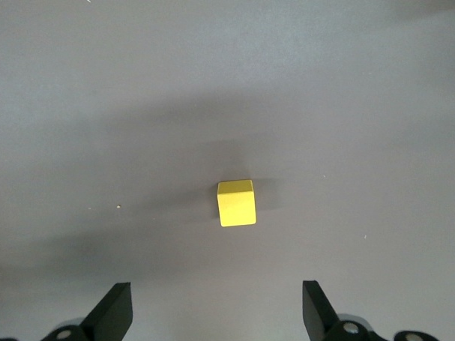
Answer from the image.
wrist-cam vertical offset from the tool axis to the small yellow cube at pixel (236, 203) ... up by 0.003 m
approach-axis distance from the gripper tips to the small yellow cube at pixel (236, 203) ... 0.230 m
lateral correction for the small yellow cube at pixel (236, 203) ... right by 0.013 m
